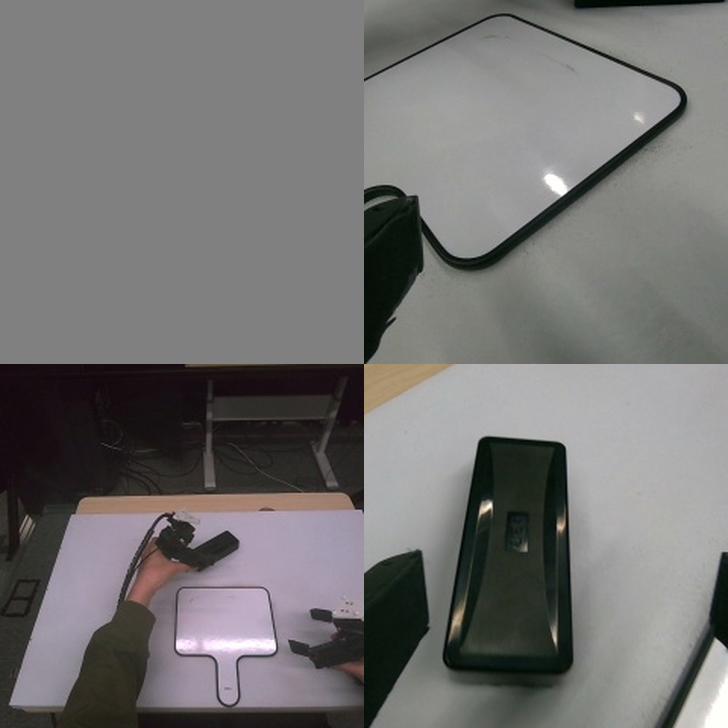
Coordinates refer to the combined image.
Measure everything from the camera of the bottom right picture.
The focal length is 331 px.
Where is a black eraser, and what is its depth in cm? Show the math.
Position in the image: (512, 553)
Edge pixels: (459, 553), (567, 557)
Size in pixels = sqrt((567 - 459)**2 + (557 - 553)**2) = 108 px
Physical size ~ 4.8 cm
Distance = focal length * physical size / size in pixels = 331 * 4.8 / 108 = 14.7 cm
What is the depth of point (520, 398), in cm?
24.7
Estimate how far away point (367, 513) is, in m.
0.184
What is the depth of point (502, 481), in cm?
16.6
